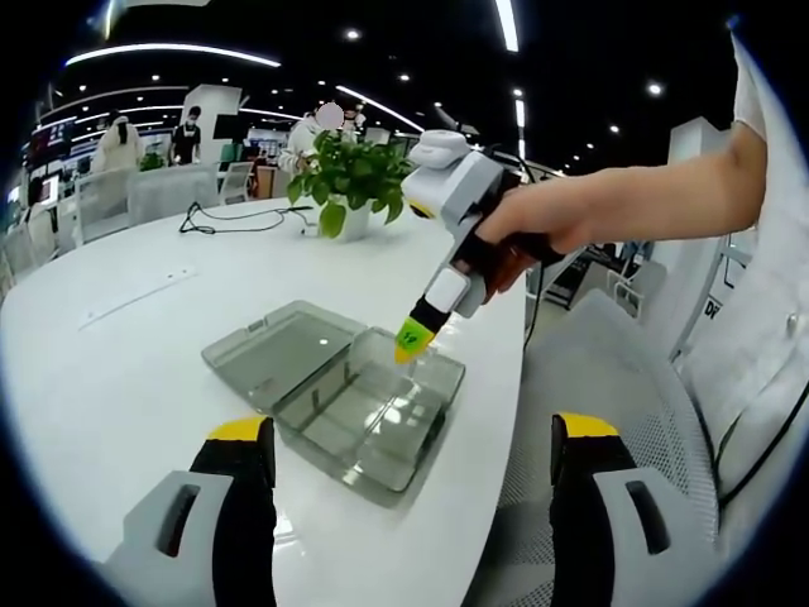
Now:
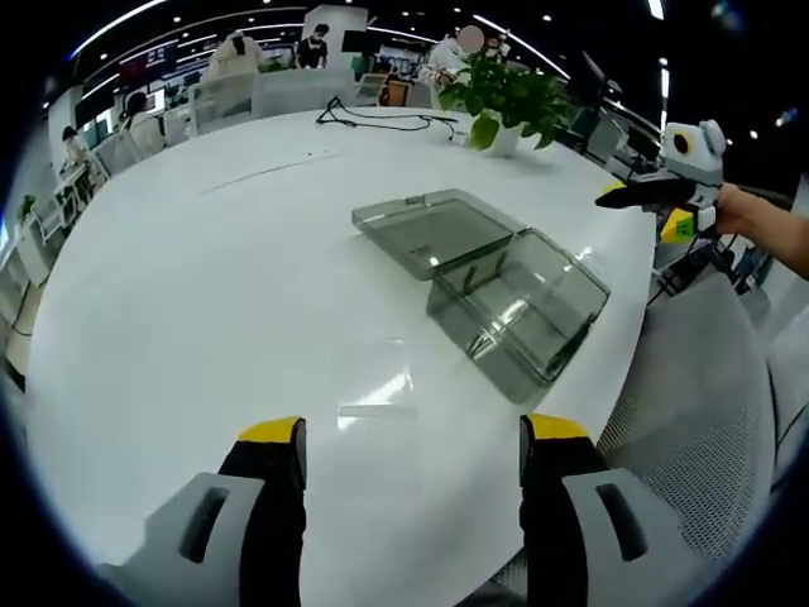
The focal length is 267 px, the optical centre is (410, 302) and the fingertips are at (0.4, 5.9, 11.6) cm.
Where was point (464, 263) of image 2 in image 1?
[303, 391]
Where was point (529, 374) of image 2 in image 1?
[380, 490]
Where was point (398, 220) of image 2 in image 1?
[243, 351]
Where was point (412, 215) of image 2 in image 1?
[256, 342]
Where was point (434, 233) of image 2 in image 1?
[277, 359]
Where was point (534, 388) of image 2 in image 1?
[397, 494]
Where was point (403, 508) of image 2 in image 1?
out of view
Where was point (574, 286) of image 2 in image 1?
[428, 371]
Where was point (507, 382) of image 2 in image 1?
[371, 494]
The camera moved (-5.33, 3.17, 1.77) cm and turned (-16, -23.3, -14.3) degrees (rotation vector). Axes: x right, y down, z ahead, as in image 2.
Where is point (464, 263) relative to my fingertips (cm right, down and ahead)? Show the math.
Same point in image 1: (303, 391)
Lens distortion: too large to triangulate
Depth ~ 21.9 cm
Right of the camera = (x - centre x) * depth / focal length = (464 - 410) * 21.9 / 267 = 4.4 cm
Down from the camera = (y - centre y) * depth / focal length = (263 - 302) * 21.9 / 267 = -3.2 cm
From the fingertips = (right, down, depth) - fingertips = (4.4, -3.2, 21.9) - (0.4, 5.9, 11.6) = (4.0, -9.1, 10.3) cm
If I closed now, would that point be between the fingertips? no
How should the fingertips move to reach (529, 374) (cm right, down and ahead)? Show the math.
Same point in image 1: (380, 490)
Lens distortion: too large to triangulate
Depth ~ 15.1 cm
Right of the camera ~ 7.4 cm
Down from the camera ~ 4.6 cm
From the fingertips = (right, down, depth) - fingertips = (7.4, 4.6, 15.1) - (0.4, 5.9, 11.6) = (7.0, -1.3, 3.5) cm
If I closed now, would that point be between the fingertips? no
